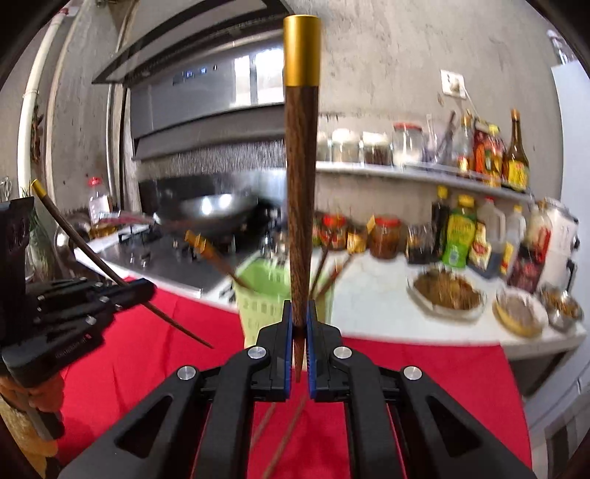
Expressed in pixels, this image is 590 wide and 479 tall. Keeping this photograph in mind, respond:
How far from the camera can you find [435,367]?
0.978ft

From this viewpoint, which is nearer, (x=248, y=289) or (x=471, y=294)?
(x=248, y=289)

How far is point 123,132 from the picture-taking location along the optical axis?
0.91 metres

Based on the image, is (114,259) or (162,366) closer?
(162,366)

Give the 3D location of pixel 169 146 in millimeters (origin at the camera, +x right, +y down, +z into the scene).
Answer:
(-576, -473, 818)

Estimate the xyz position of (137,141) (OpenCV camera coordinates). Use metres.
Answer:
(-0.832, -0.572, 0.857)

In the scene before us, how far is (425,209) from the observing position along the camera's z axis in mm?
661

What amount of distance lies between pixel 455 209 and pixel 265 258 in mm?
635

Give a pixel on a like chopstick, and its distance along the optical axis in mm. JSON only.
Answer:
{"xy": [301, 184], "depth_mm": 54}

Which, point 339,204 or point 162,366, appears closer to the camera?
point 162,366

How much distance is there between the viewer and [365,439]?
0.126 feet

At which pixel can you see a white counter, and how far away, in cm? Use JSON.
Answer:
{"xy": [387, 306], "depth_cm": 47.6}

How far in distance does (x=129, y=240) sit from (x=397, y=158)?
108.0cm

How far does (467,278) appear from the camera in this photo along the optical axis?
0.57 metres

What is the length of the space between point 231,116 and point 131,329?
74.4cm

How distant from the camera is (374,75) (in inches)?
21.07

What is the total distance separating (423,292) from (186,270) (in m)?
0.64

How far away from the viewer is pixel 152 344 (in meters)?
0.35

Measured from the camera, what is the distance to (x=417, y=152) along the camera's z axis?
1.711 ft
